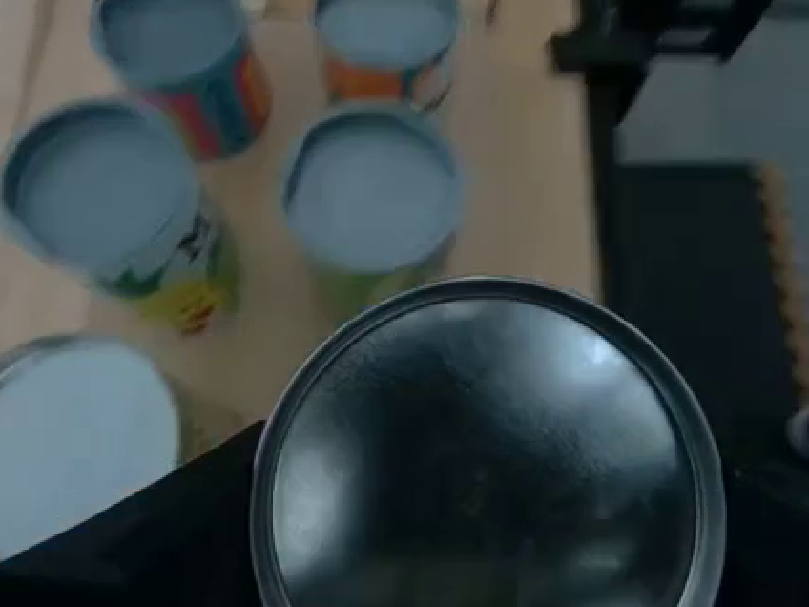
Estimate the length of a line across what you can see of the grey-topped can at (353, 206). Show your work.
Real size: about 6.1 cm
Edges: (297, 235), (455, 156)
Size in the image = sqrt((455 - 297)^2 + (235 - 156)^2) = 177 px
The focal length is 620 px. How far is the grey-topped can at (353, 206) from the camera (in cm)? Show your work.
Distance = focal length * real size / size in the image = 620 * 6.1 / 177 = 21.4 cm
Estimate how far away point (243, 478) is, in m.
0.082
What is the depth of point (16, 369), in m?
0.178
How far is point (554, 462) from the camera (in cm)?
8.8
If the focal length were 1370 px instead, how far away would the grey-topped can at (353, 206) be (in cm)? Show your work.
Distance = focal length * real size / size in the image = 1370 * 6.1 / 177 = 47.2 cm
